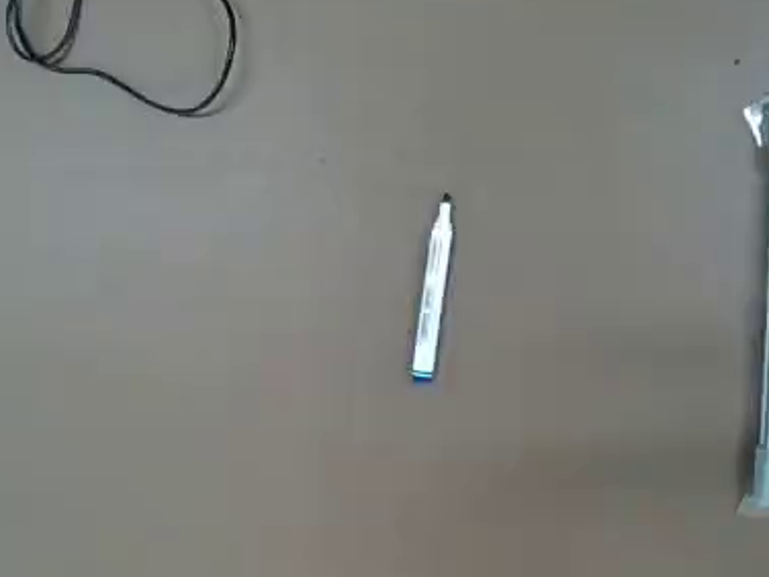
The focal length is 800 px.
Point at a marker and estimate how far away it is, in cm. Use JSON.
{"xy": [442, 232], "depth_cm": 57.7}
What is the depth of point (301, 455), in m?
0.613
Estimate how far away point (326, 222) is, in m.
0.583
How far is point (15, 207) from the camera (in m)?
0.587
